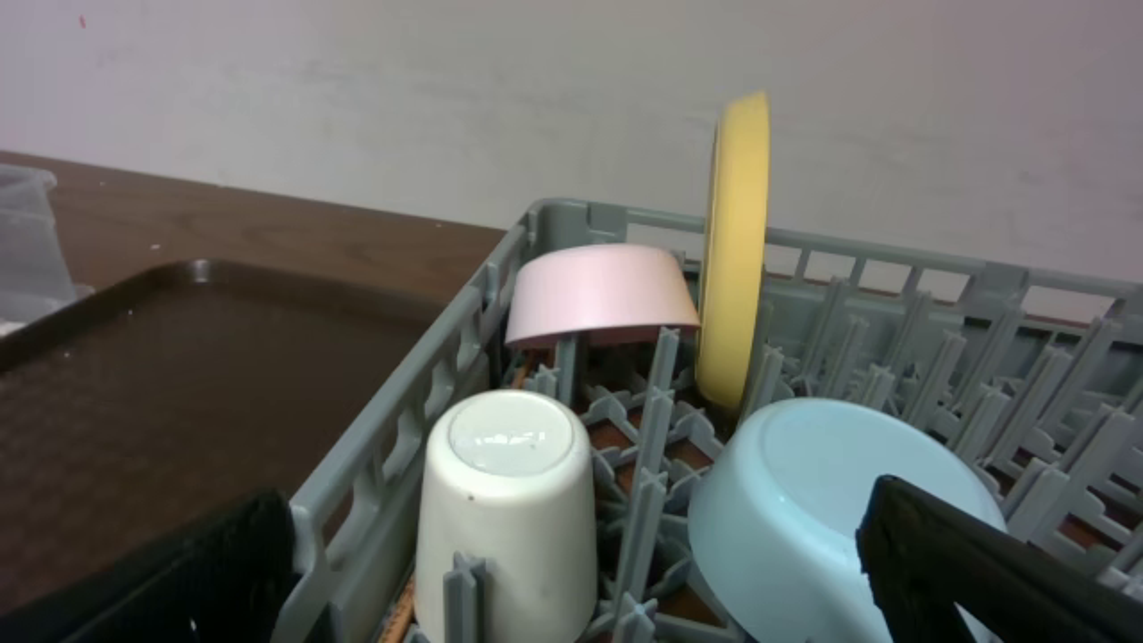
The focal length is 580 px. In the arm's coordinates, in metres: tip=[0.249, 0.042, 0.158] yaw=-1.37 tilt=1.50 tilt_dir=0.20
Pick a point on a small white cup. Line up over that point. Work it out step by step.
Small white cup: at (506, 488)
Spot straight below the gripper: below the picture
Offset right in the picture: about -0.016 m
Offset up in the picture: about 0.070 m
Picture right, in the arm's axes = (cos(yaw), sin(yaw)) = (cos(-1.37), sin(-1.37)) = (0.199, -0.980)
Picture up, in the arm's axes = (-sin(yaw), cos(yaw)) = (0.980, 0.199)
Move = offset right * picture right + offset up * picture up = -0.016 * (0.199, -0.980) + 0.070 * (0.980, 0.199) = (0.065, 0.030) m
Goal = tip + move = (0.249, 0.042) + (0.065, 0.030) = (0.314, 0.072) m
Length of the move = sqrt(0.065^2 + 0.030^2) = 0.072 m
Lined up to begin with (within 0.02 m)? 0.072 >= 0.02, so no
